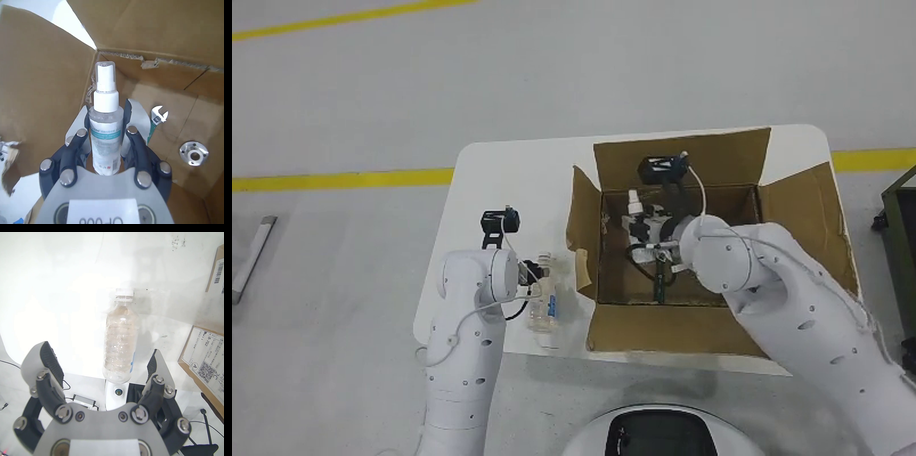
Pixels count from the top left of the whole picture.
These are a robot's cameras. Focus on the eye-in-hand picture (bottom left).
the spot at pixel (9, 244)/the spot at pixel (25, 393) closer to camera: spot at pixel (9, 244)
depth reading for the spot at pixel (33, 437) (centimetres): 5
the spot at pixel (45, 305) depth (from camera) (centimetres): 21
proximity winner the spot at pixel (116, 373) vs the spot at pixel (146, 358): spot at pixel (116, 373)
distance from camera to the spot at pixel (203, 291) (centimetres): 19
